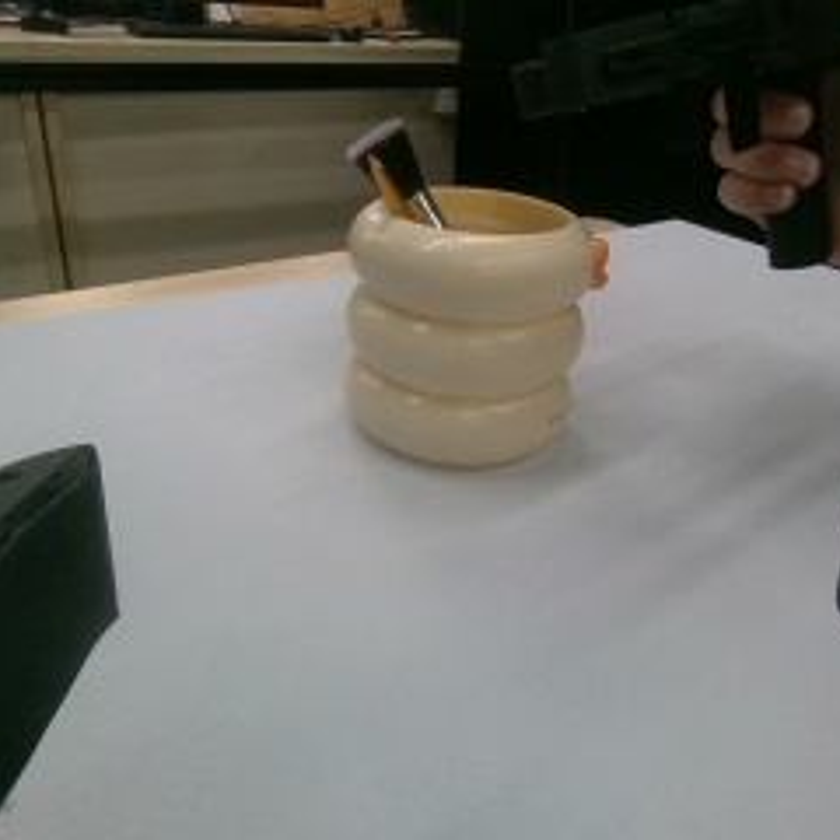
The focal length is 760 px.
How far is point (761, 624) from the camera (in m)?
0.25
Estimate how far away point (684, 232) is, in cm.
68.6
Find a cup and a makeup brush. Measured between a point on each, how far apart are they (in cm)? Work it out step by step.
Cup: pixel (463, 306), depth: about 28.2 cm
Makeup brush: pixel (386, 148), depth: about 29.1 cm
Offset in the image plane: about 6.8 cm
Depth offset = 29.1 - 28.2 = 0.9 cm
Straight-line distance = sqrt(offset in the image plane^2 + depth offset^2) = sqrt(6.8^2 + 0.9^2) = 6.9 cm
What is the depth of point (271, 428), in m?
0.34
